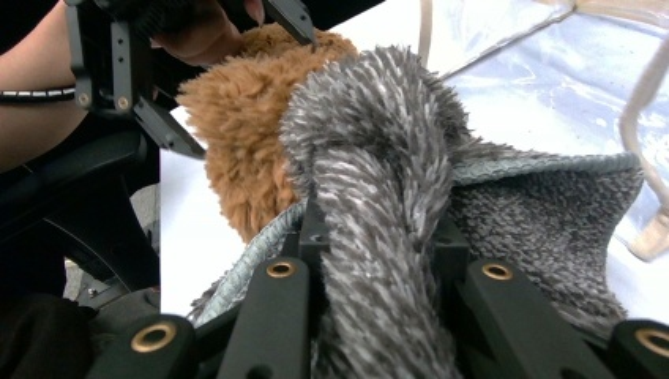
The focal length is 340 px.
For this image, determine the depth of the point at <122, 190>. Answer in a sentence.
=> Relative to the camera, the point at <122, 190> sits at a depth of 0.479 meters.
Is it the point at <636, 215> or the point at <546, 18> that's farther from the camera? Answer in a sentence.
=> Ranking the point at <636, 215> and the point at <546, 18> by depth, the farther comes out as the point at <546, 18>.
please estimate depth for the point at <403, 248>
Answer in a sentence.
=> The camera sees the point at <403, 248> at a depth of 0.071 meters.
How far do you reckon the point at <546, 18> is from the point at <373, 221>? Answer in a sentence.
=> The Euclidean distance from the point at <546, 18> to the point at <373, 221> measures 0.426 meters.
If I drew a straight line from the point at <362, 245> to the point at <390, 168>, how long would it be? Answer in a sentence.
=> Taking depth into account, the point at <362, 245> and the point at <390, 168> are 0.022 meters apart.
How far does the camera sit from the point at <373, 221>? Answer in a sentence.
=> Along the camera's viewing axis, the point at <373, 221> is 0.075 meters out.
